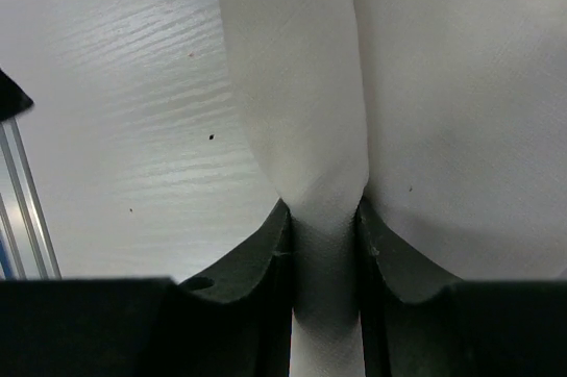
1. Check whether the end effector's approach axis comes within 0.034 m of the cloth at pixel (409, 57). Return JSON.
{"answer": false}
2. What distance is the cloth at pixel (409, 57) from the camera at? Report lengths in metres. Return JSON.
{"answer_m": 0.131}
